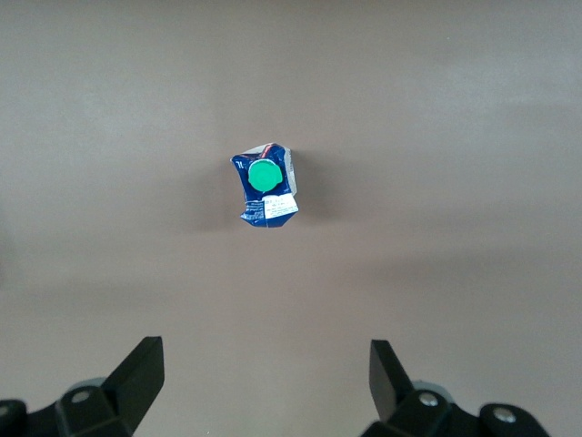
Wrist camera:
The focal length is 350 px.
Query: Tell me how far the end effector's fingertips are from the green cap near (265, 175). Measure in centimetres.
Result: 22.8 cm
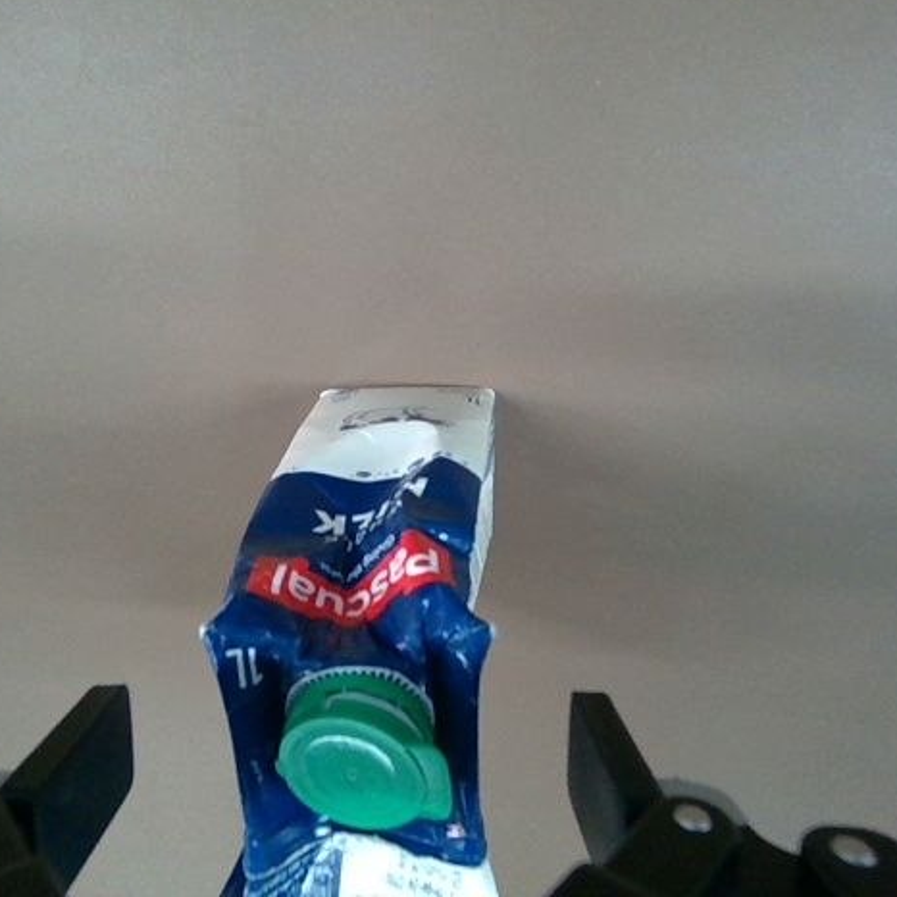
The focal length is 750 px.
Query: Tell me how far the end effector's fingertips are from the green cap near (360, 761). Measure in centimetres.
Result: 2.4 cm
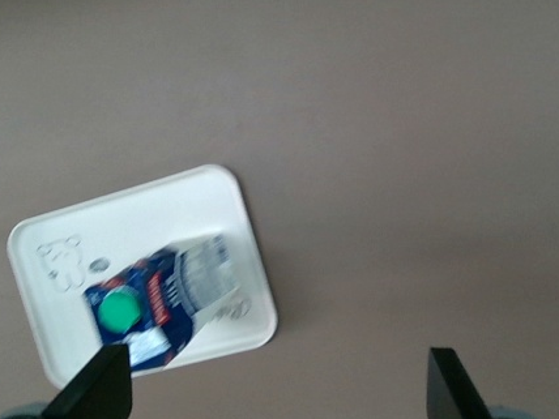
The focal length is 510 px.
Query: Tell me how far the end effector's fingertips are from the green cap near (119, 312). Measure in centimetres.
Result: 29.9 cm
